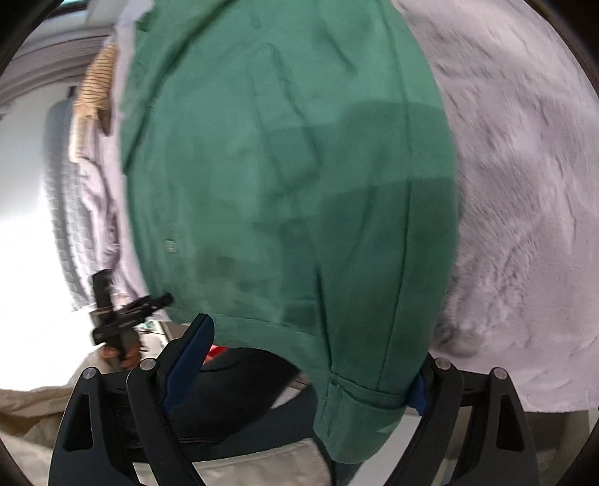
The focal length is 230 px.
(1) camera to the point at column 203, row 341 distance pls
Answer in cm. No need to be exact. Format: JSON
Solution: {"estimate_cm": 9}
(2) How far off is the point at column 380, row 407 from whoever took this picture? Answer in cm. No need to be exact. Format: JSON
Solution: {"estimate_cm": 7}
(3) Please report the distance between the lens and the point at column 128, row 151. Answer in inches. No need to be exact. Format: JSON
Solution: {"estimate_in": 10}
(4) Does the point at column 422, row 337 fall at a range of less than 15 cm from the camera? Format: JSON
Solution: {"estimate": true}
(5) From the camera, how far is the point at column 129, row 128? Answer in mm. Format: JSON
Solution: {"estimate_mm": 243}
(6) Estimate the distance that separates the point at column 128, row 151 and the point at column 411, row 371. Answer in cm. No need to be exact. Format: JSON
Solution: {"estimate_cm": 40}
